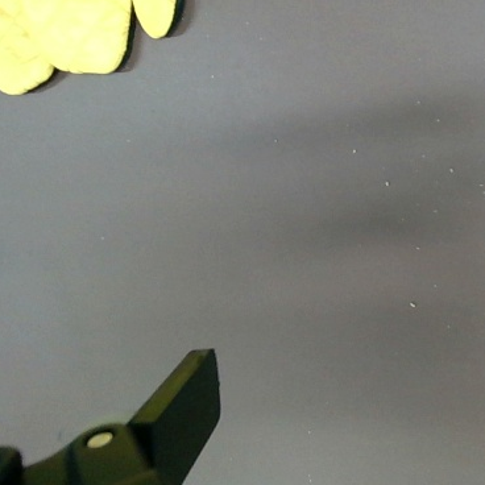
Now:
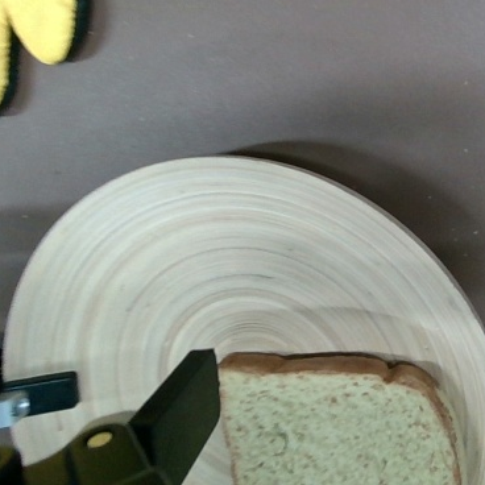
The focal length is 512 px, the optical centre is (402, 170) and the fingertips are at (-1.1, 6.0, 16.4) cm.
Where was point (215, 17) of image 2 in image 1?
[264, 12]
